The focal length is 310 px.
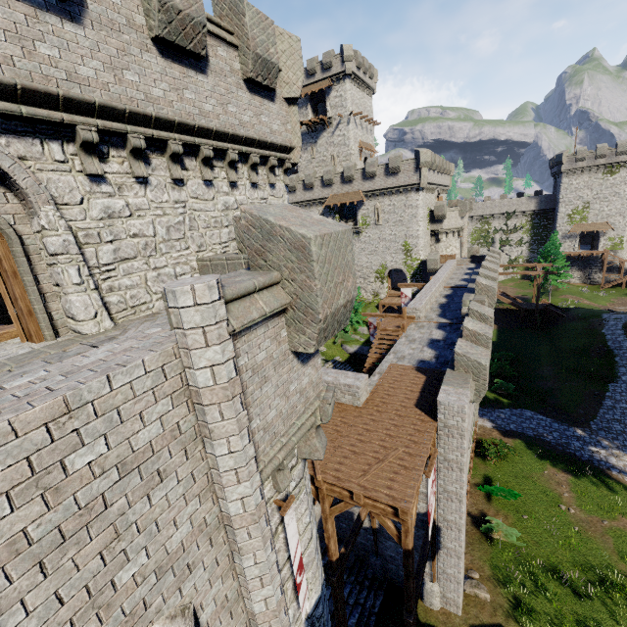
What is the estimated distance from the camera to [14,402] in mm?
2740

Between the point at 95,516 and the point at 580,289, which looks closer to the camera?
the point at 95,516

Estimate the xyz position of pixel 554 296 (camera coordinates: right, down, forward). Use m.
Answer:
(40.75, -2.89, 52.91)

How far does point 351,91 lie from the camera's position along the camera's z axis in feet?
145

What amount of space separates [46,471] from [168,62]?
342 inches

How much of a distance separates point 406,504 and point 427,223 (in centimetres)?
3899

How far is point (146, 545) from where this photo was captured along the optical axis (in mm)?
3535

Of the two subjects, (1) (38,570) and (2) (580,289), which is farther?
(2) (580,289)

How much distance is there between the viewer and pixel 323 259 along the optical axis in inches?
178

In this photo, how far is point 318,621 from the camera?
7500 millimetres

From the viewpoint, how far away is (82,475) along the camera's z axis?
9.66 feet

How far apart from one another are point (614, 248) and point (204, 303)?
75074 millimetres

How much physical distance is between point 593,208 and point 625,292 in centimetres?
1534

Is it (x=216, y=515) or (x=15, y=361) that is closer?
(x=216, y=515)

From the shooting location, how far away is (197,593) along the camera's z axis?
420 cm

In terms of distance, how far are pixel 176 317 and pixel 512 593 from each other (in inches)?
791

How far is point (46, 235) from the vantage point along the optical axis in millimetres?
5773

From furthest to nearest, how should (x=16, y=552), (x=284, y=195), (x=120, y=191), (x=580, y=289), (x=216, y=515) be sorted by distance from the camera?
1. (x=580, y=289)
2. (x=284, y=195)
3. (x=120, y=191)
4. (x=216, y=515)
5. (x=16, y=552)

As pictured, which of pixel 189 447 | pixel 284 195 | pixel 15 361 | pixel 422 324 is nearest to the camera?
pixel 189 447

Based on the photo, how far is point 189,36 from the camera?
7.38m

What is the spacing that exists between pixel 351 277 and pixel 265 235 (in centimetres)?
163

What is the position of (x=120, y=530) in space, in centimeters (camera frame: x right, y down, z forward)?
(-202, 226, 327)

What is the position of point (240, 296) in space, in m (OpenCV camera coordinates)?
(-0.93, -0.22, 4.00)
